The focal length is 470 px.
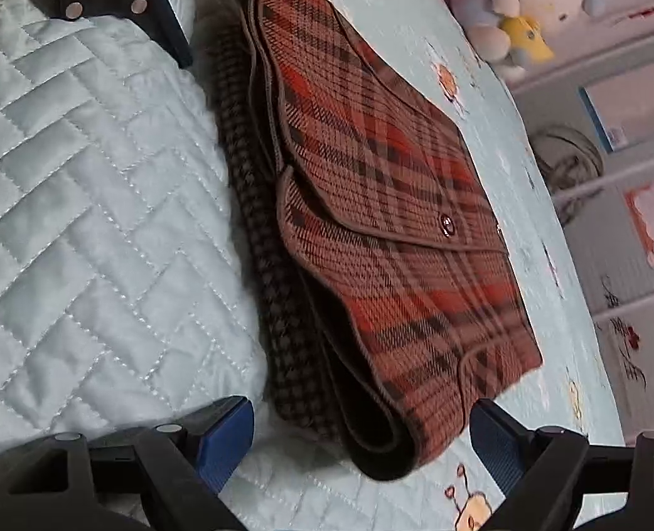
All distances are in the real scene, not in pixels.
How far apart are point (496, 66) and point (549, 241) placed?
27.43 inches

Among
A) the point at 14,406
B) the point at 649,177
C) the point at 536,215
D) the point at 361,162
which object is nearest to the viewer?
the point at 14,406

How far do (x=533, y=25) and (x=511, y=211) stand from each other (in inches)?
35.82

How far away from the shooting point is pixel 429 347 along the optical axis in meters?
0.207

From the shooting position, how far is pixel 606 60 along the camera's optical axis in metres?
2.124

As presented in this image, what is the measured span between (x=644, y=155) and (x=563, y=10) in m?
1.221

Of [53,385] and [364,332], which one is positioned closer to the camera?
[53,385]

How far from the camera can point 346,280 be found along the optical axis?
0.184 m

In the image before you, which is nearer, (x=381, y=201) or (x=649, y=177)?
(x=381, y=201)

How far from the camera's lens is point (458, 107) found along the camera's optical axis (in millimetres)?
658

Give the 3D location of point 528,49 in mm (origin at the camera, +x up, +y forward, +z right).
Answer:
(691, 1260, 613)

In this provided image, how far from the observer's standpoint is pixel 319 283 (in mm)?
161

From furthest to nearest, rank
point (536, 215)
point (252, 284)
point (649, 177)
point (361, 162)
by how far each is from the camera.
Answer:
point (649, 177) > point (536, 215) > point (361, 162) > point (252, 284)

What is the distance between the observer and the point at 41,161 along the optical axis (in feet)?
0.366

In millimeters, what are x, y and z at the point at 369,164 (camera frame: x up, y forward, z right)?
(54, 246, 22)

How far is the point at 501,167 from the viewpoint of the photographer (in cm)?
78.4

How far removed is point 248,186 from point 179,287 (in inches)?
2.01

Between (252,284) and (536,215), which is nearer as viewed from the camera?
(252,284)

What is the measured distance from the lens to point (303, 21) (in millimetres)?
223

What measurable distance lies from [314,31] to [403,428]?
201 mm

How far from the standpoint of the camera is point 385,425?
0.481ft

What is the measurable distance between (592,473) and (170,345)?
11.2 centimetres

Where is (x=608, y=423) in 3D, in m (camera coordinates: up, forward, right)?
(-0.406, 1.006, 0.726)
